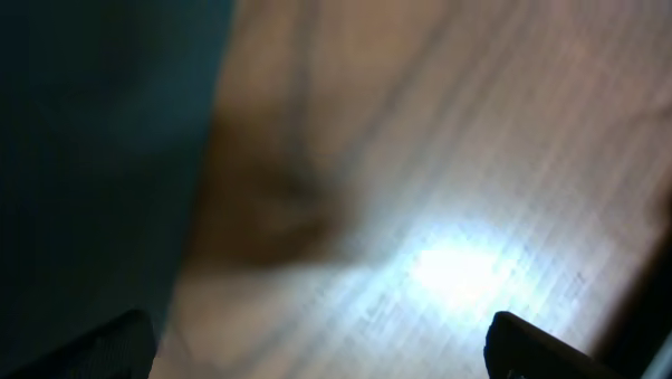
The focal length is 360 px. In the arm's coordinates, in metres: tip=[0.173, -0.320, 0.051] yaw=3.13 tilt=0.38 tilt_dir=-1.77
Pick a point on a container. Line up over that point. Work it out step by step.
Container: pixel (69, 168)
Going straight down, the gripper lands at: (304, 268)
Offset right in the picture ≈ -0.095 m
Offset up in the picture ≈ 0.043 m
Picture right, in the arm's axes = (cos(yaw), sin(yaw)) = (cos(3.13), sin(3.13)) = (-1.000, 0.012)
Picture up, in the arm's axes = (-sin(yaw), cos(yaw)) = (-0.012, -1.000)
Move = offset right × picture right + offset up × picture up = -0.095 × (-1.000, 0.012) + 0.043 × (-0.012, -1.000) = (0.094, -0.044) m
New position = tip + move = (0.173, -0.320) + (0.094, -0.044) = (0.267, -0.364) m
Length of the move = √(0.094² + (-0.044)²) = 0.104 m
Lined up to begin with (within 0.02 m)? 0.104 ≥ 0.02, so no
